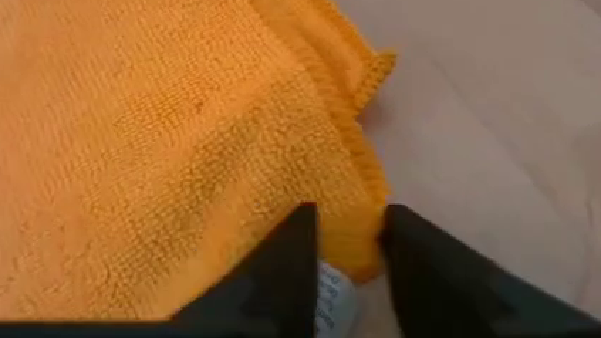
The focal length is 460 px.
How far is it from the white tag at (331, 304) over to the spot at pixel (149, 85), in mm? Roughly is fine. Just the number.
83
What is the distance between the camera and the spot at pixel (408, 240), in mm? Roughly is fine. Just the number.
82
From the camera, how far is the spot at pixel (94, 94), in mm? Roughly is fine. Just the number.
141
How much distance lies between the spot at pixel (522, 101) and the spot at pixel (249, 154), point to point, in mm? Roughly is fine. Just the number.
74
How far back from the lens is the spot at pixel (149, 85), in mm? Roughly is fine. Just the number.
138
does the spot at pixel (178, 88) sit closer to the lens than the white tag at (331, 304) does
Reply YES or NO.
NO
how far away is the spot at pixel (10, 83) from the spot at pixel (178, 88)
[mm] Roughly is fine. Just the number.
58
